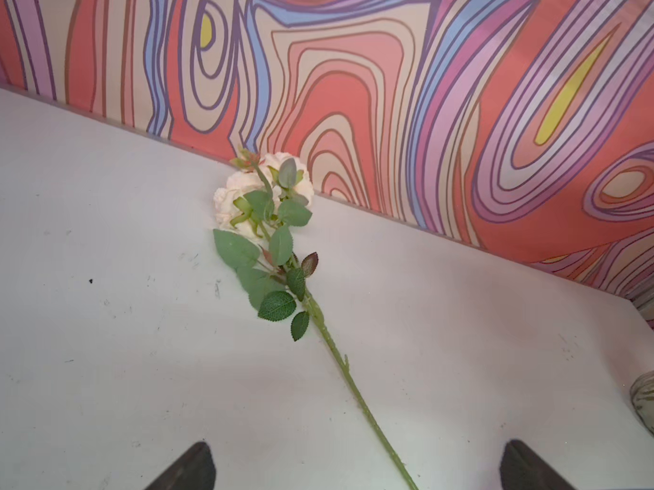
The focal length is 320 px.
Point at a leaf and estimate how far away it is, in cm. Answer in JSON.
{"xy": [239, 252], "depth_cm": 33.9}
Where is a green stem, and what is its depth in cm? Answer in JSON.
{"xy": [312, 307], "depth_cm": 32.7}
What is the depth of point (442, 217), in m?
0.575
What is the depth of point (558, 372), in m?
0.441
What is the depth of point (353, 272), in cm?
41.0
